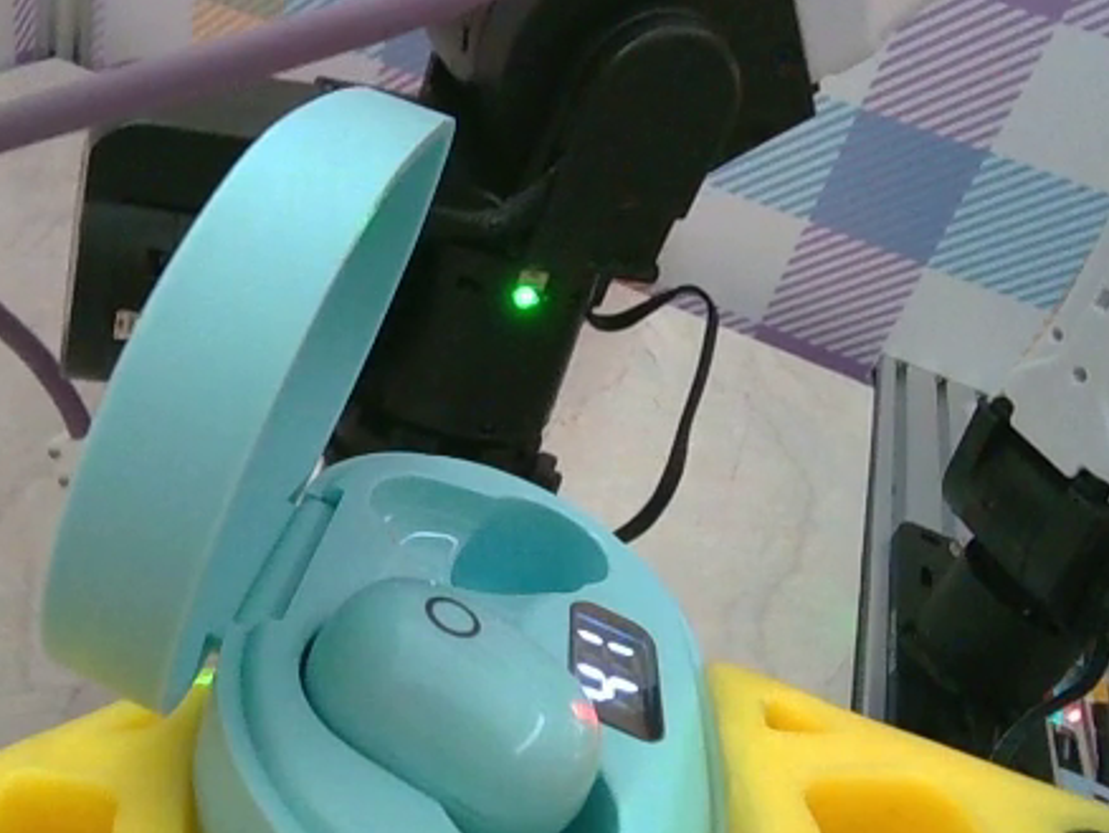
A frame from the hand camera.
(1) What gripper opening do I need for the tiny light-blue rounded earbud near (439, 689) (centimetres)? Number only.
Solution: 1.3
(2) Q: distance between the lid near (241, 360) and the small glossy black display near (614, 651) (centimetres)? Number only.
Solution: 4.1
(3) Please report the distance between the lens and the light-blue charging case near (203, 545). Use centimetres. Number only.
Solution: 6.5
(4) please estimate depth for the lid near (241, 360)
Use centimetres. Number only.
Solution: 6.6
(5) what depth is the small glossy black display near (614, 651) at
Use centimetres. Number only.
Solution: 8.4
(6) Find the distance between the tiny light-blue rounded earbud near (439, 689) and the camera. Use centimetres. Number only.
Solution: 6.8
